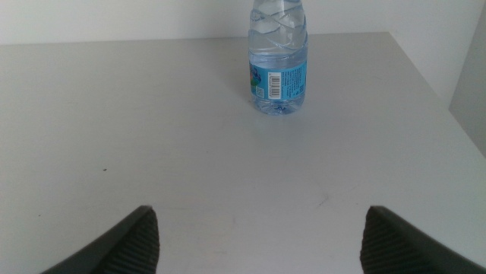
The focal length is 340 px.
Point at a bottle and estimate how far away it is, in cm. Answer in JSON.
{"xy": [277, 56], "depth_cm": 36.7}
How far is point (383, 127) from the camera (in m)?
0.383
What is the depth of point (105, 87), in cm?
49.4
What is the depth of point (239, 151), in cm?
36.2
